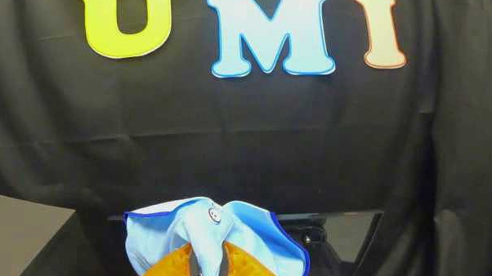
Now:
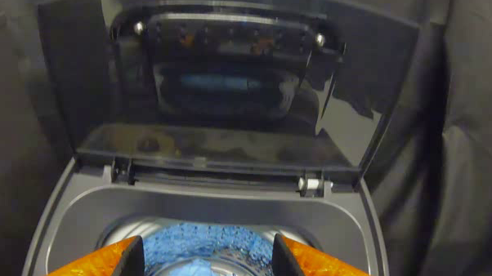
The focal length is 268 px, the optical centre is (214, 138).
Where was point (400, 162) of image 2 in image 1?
[400, 244]
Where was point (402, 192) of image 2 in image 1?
[403, 268]
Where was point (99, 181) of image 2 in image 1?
out of view
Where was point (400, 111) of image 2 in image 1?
[397, 200]
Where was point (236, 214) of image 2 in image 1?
out of view
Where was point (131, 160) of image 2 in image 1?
out of view
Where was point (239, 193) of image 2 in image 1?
out of view
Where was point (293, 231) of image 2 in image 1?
out of view
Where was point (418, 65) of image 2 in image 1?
[410, 161]
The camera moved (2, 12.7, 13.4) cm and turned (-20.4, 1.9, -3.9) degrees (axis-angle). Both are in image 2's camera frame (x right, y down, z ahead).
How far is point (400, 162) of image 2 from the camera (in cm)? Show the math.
Same point in image 1: (400, 244)
Lens distortion: too large to triangulate
Depth by eye ≈ 83.4 cm
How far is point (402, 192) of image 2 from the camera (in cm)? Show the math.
Same point in image 1: (403, 268)
Lens distortion: too large to triangulate
Depth by eye ≈ 79.7 cm
